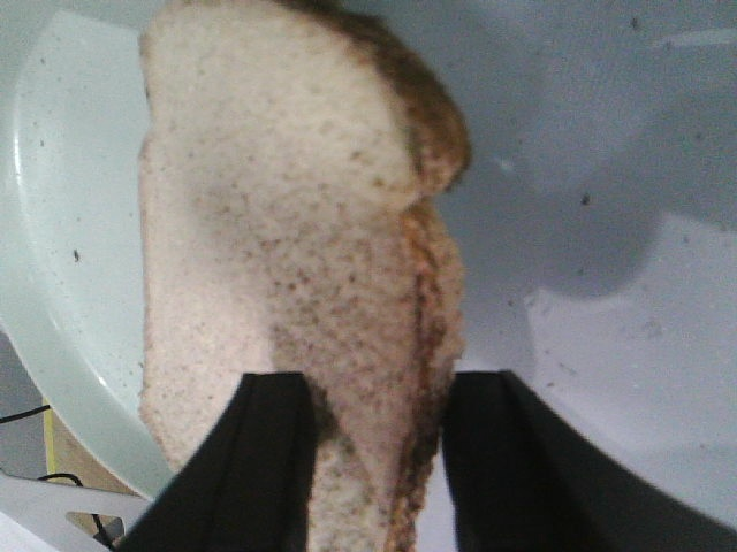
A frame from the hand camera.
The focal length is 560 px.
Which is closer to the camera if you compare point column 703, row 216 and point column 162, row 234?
Point column 703, row 216

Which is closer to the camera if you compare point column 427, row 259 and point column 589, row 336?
Point column 427, row 259

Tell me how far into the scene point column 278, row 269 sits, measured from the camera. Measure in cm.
11.4 cm

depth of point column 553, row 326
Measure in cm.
12.1 cm

